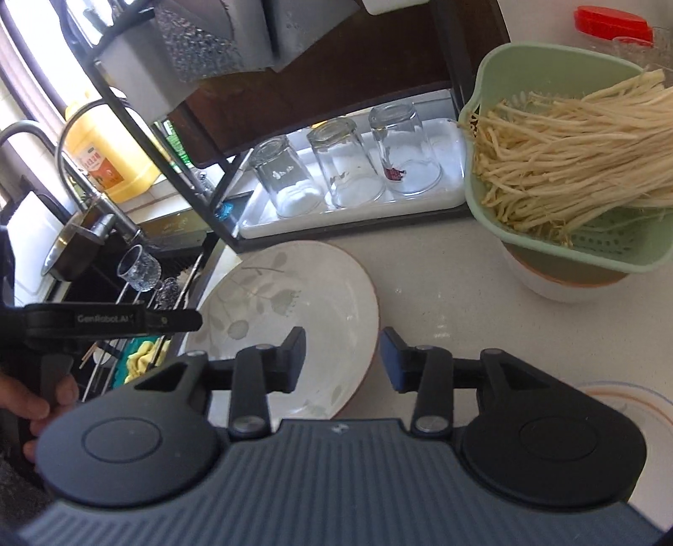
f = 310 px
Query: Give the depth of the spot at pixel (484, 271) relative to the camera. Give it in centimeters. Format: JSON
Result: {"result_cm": 23.5}
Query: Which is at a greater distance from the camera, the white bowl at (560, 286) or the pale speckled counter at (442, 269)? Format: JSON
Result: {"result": "pale speckled counter"}
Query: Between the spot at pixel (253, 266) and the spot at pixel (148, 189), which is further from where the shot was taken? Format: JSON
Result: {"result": "spot at pixel (148, 189)"}
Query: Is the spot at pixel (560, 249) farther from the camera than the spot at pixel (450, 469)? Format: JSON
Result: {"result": true}
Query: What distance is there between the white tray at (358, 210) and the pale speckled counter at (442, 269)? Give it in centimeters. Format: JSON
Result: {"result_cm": 10.3}
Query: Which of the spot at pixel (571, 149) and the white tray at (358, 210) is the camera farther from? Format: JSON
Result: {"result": "white tray at (358, 210)"}
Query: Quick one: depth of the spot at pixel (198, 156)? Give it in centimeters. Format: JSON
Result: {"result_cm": 36.6}
